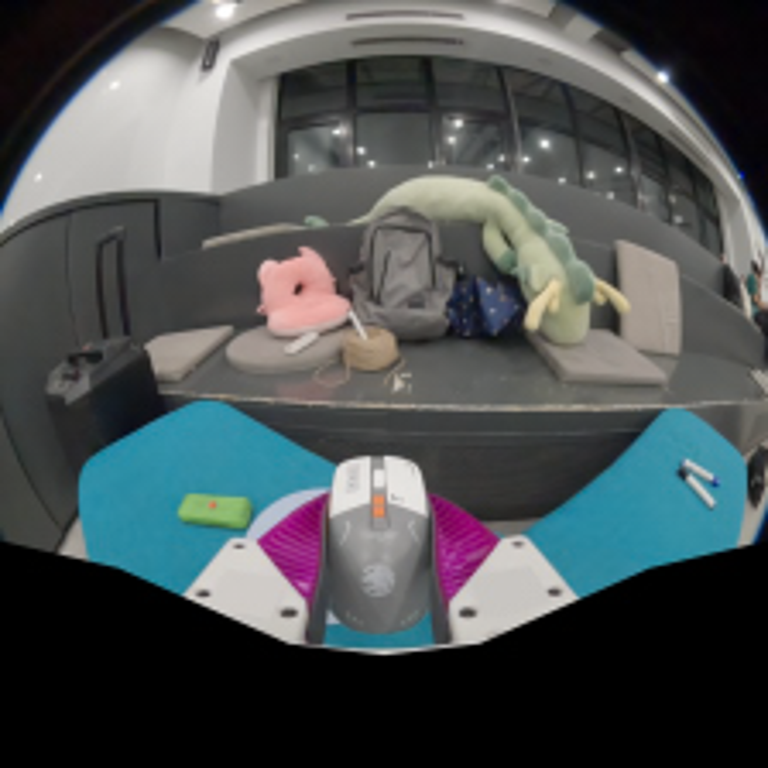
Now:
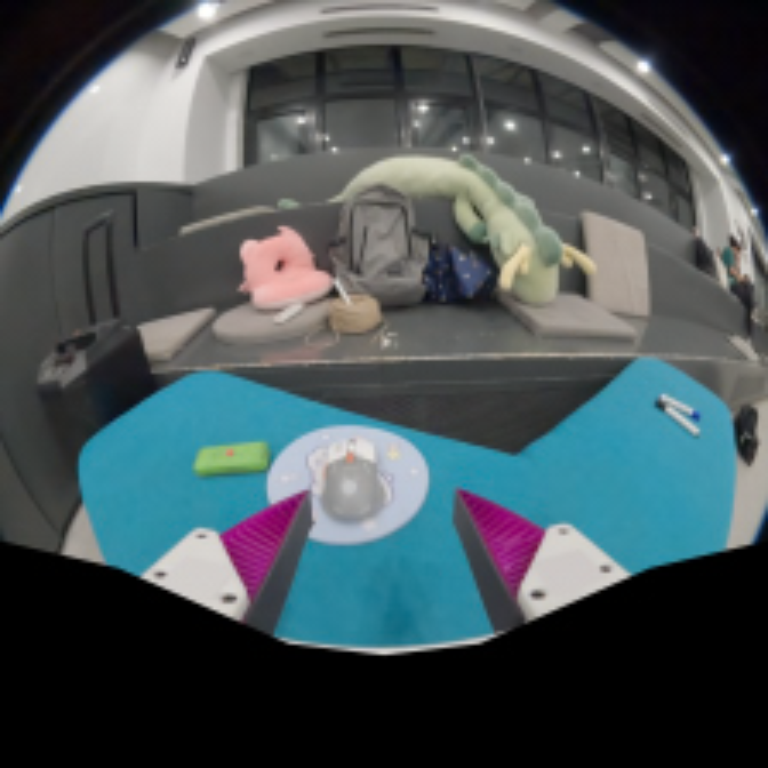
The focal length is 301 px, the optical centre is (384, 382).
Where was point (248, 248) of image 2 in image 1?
[266, 269]
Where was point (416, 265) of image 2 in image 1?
[439, 297]
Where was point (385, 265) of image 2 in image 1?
[406, 296]
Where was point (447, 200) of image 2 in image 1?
[476, 225]
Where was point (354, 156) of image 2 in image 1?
[386, 172]
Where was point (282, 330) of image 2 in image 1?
[293, 362]
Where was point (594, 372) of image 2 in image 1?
[620, 425]
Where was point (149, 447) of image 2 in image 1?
[143, 479]
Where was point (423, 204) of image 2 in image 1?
[450, 229]
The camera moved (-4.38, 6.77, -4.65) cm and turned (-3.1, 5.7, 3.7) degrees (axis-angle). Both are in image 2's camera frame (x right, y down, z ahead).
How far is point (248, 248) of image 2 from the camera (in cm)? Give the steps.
Same point in image 1: (266, 269)
Lens distortion: too large to triangulate
Estimated depth ≈ 93.0 cm
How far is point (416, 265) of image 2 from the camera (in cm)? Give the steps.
Same point in image 1: (439, 297)
Lens distortion: small
Corrected for the turn = (439, 297) rotated by (3.1, -5.7, -3.7) degrees = (403, 278)
Parallax in x = 403 - 416 = -13 px
Pixels from centre = 403 - 384 = 19 px
Depth = (focal length * move right - pixels from centre * move ahead) / parallax = (301 * (-4.38) - 19 * (-4.65)) / (-13) = (-1318.38 - (-88.35)) / (-13) = -1230.03 / (-13) = 94.6 cm
